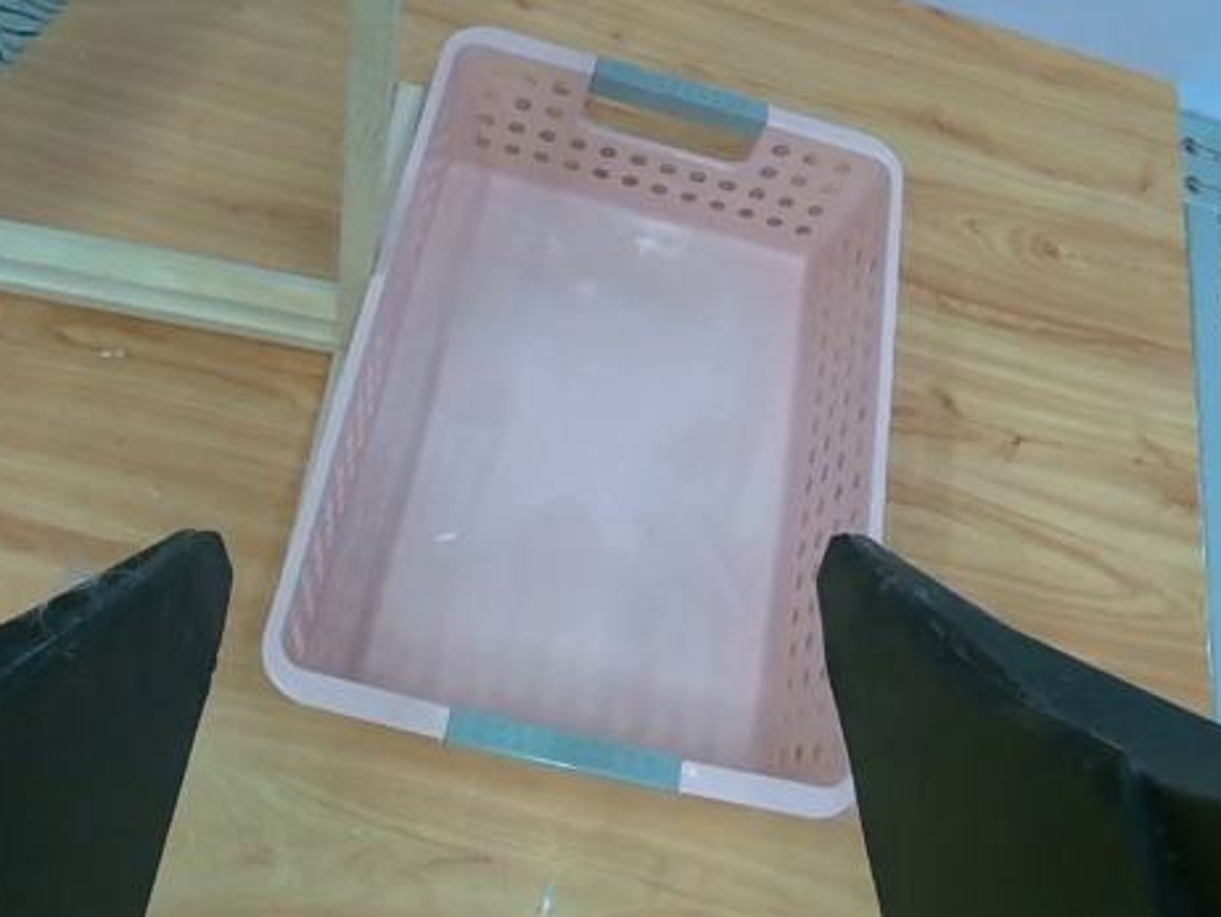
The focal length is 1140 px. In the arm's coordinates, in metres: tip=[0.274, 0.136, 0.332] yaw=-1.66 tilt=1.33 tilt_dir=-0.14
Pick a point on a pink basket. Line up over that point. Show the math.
Pink basket: at (603, 458)
Spot straight below the gripper: (399, 833)
Offset right in the picture ≈ 0.081 m
Offset up in the picture ≈ 0.160 m
Picture right, in the arm's axes = (cos(yaw), sin(yaw)) = (cos(-1.66), sin(-1.66)) = (-0.089, -0.996)
Picture up, in the arm's axes = (-sin(yaw), cos(yaw)) = (0.996, -0.089)
Move = offset right × picture right + offset up × picture up = 0.081 × (-0.089, -0.996) + 0.160 × (0.996, -0.089) = (0.152, -0.095) m
Target = tip + move = (0.274, 0.136) + (0.152, -0.095) = (0.426, 0.041) m
Length of the move = √(0.152² + (-0.095)²) = 0.179 m
Lined up before the move (within 0.02 m)? 0.179 ≥ 0.02, so no
